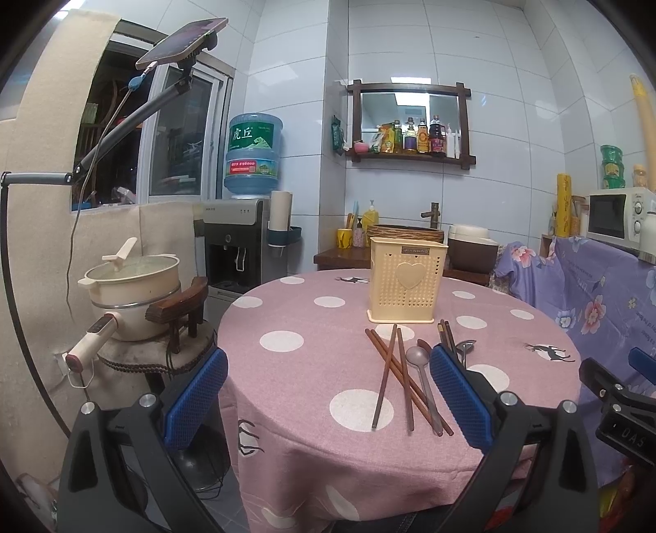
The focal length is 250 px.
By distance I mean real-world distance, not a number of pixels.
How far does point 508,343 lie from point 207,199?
1315 millimetres

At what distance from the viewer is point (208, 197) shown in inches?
44.64

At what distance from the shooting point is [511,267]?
82.9 centimetres

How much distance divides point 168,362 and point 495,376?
2.087 ft

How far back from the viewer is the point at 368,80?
4.157 ft

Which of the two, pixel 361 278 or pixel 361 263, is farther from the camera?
pixel 361 263

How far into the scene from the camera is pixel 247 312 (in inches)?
19.32

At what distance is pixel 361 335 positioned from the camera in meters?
0.42

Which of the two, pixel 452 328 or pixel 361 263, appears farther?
pixel 361 263

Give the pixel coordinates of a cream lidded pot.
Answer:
(131, 287)

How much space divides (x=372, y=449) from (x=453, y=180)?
1.47m

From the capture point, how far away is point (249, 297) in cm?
57.6

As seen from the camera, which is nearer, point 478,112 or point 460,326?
point 460,326

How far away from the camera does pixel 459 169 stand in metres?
1.24

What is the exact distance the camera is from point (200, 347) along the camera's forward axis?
0.56m

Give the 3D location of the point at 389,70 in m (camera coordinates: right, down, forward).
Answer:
(0.396, -1.334, 1.199)

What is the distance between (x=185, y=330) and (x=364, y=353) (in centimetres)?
47.7

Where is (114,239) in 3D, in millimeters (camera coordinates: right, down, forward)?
(-773, -128, 657)
